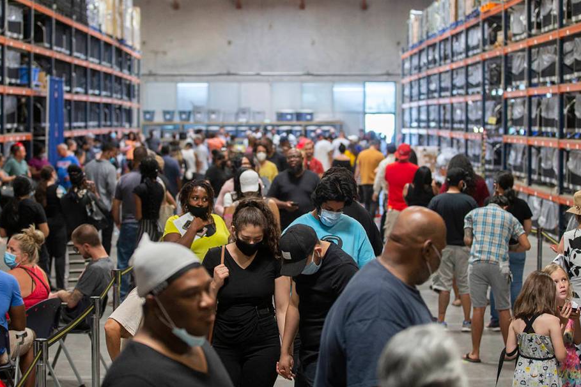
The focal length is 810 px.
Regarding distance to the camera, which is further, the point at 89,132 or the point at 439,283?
the point at 89,132

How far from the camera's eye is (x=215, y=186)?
1131 centimetres

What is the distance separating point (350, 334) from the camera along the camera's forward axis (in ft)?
9.10

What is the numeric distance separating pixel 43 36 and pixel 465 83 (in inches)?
382

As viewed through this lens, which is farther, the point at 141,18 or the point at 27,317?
the point at 141,18

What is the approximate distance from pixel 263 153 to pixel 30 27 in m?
7.03

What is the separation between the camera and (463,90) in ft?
65.7

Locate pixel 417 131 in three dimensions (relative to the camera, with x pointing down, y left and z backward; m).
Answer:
(-2.01, -4.15, -26.45)

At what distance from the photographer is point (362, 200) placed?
1625 cm

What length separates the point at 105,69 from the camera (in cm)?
2313

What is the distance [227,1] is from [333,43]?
4.74 m

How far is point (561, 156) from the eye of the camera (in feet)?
42.8

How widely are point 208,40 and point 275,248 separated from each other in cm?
2976

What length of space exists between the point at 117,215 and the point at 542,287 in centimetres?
589

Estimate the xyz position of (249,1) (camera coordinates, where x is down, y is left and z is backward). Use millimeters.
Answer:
(-8026, 1709, -33774)

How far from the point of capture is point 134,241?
9.61 metres

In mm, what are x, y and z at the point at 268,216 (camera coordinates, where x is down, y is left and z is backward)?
(139, 133, -4946)

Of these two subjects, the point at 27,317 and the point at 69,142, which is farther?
the point at 69,142

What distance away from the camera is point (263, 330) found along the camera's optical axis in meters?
4.76

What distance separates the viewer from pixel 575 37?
12.5 m

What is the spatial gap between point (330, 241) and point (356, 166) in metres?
11.1

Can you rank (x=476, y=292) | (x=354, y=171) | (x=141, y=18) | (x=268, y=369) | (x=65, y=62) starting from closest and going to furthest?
(x=268, y=369) < (x=476, y=292) < (x=354, y=171) < (x=65, y=62) < (x=141, y=18)

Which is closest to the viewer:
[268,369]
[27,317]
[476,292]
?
[268,369]
